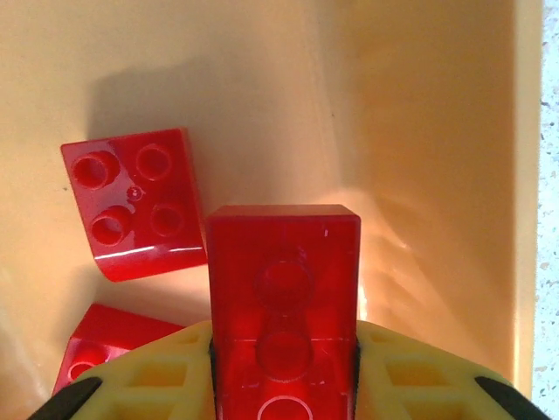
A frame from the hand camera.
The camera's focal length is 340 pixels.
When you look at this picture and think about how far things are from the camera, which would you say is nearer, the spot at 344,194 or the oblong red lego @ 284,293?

the oblong red lego @ 284,293

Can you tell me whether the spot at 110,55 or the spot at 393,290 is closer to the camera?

the spot at 110,55

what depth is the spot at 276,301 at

73 mm

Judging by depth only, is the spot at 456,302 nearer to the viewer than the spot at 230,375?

no

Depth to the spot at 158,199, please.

96 mm

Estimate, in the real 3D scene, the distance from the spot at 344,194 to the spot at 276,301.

68 mm

